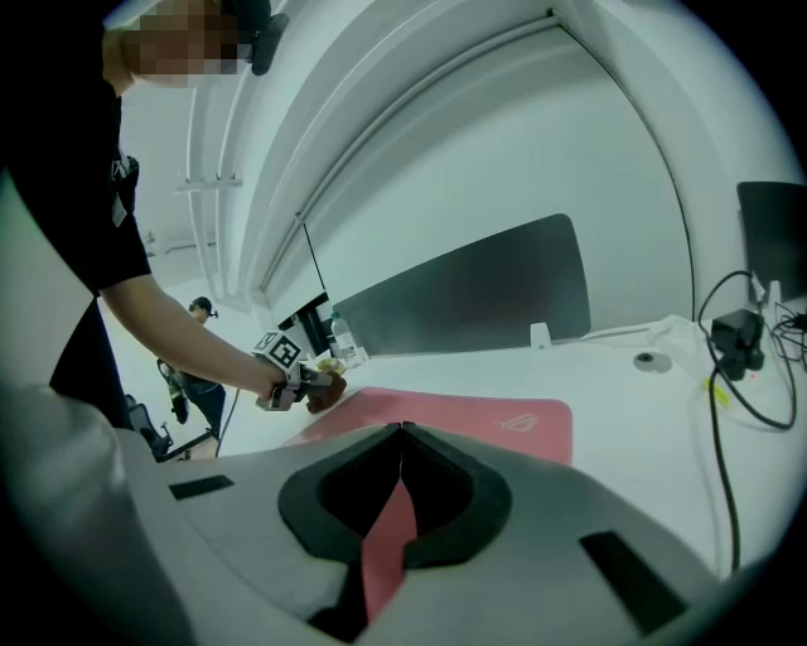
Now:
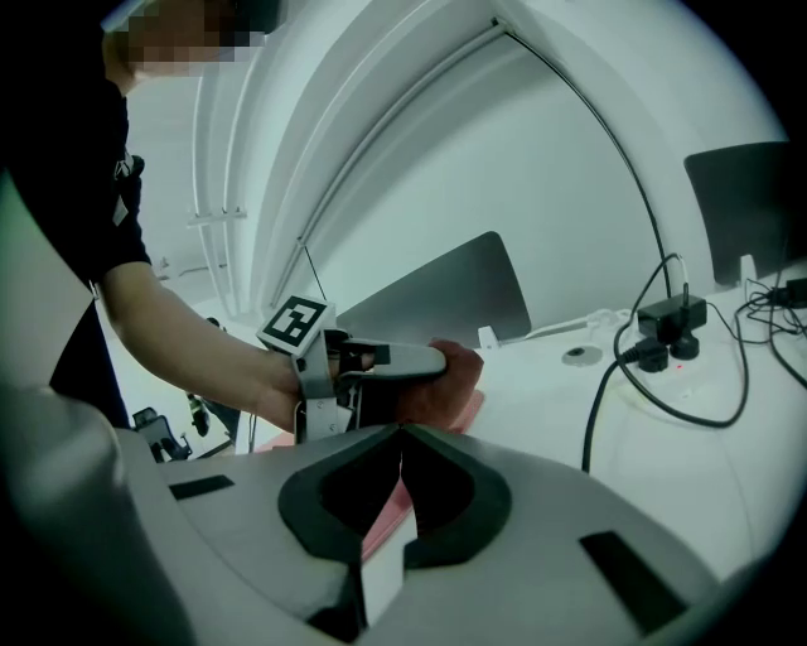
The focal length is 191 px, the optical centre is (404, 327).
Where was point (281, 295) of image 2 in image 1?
[273, 276]
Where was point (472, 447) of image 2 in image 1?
on the gripper
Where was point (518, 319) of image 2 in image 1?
[579, 317]
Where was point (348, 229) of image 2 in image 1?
[357, 205]
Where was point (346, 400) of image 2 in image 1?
hidden
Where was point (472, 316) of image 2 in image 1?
[523, 308]
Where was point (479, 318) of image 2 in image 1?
[533, 312]
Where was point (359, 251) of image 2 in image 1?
[368, 231]
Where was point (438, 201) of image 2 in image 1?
[470, 179]
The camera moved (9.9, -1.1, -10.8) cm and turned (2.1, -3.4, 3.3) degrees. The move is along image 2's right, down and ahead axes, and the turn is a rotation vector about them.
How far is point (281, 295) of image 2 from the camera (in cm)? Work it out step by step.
Same point in image 1: (273, 276)
Lens distortion: too large to triangulate
Estimated depth ~ 220.1 cm
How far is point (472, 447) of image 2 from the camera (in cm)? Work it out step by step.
Same point in image 1: it moves with the camera, so can't triangulate
Estimated depth ~ 7.7 cm
